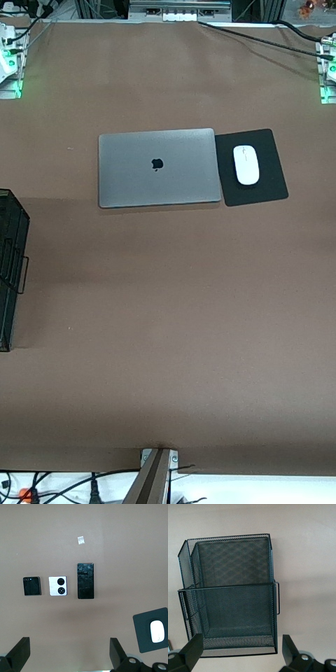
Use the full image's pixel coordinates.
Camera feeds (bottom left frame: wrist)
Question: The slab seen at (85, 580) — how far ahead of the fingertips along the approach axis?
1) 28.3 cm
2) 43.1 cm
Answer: 2) 43.1 cm

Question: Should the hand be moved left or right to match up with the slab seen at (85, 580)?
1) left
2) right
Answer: 2) right

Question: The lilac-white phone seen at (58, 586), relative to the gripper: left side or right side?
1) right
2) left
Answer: 2) left

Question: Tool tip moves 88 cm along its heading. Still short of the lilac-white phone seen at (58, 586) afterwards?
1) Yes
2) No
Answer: 2) No

